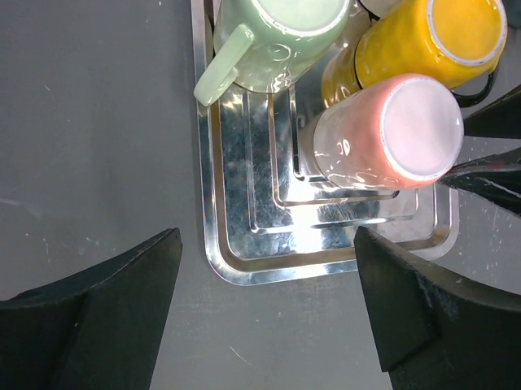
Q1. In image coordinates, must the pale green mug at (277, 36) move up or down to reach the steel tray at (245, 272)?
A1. Down.

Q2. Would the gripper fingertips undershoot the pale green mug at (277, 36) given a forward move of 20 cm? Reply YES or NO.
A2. NO.

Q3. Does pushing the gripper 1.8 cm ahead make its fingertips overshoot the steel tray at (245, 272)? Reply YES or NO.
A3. NO.

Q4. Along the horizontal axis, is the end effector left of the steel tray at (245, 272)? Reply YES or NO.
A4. NO.

